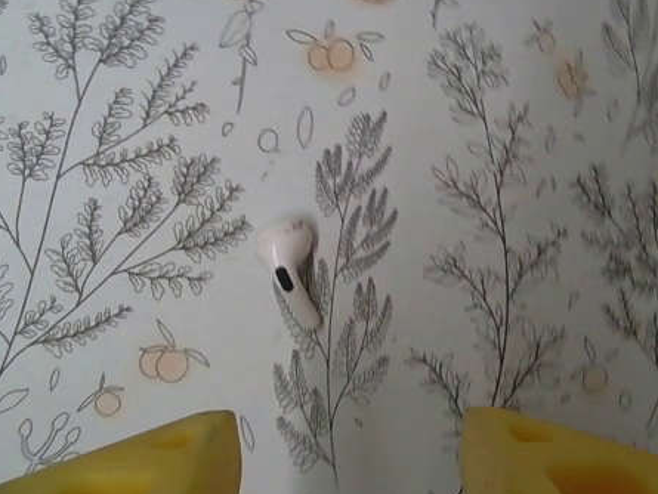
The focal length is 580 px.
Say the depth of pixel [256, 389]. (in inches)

6.7

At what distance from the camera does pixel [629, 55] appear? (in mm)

176

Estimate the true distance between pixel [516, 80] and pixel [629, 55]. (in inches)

1.5

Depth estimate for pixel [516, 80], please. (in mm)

172

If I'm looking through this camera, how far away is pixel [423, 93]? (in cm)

16.8

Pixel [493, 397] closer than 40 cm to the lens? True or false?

true

